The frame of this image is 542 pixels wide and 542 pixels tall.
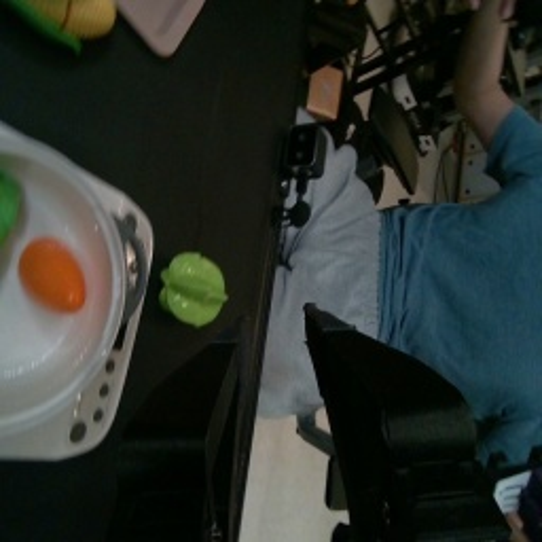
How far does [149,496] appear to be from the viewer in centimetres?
6.9

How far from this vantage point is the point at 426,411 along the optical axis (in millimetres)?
73

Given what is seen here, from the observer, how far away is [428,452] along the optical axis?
0.236 feet

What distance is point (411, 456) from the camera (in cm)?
7.2
